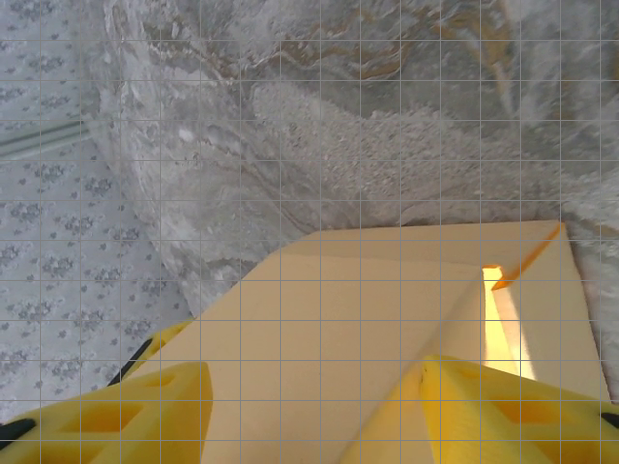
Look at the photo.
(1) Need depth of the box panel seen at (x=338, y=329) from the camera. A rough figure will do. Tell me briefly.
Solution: 0.12 m from the camera.
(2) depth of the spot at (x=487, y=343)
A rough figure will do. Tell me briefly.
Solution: Approximately 0.12 m.
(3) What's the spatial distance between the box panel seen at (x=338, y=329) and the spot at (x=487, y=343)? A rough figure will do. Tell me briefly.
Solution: ~0.05 m
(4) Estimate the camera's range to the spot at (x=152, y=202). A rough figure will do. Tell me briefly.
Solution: Estimated at 0.58 m.
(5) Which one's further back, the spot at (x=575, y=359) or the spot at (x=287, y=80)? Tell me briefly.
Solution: The spot at (x=287, y=80) is further.
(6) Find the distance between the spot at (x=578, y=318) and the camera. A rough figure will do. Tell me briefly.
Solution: It's 0.13 m away.
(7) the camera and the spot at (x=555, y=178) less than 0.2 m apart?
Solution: Yes
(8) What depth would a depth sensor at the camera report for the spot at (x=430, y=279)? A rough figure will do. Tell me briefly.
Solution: Depth: 0.12 m.
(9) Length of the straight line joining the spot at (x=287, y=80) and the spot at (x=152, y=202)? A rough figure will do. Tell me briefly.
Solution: roughly 0.44 m
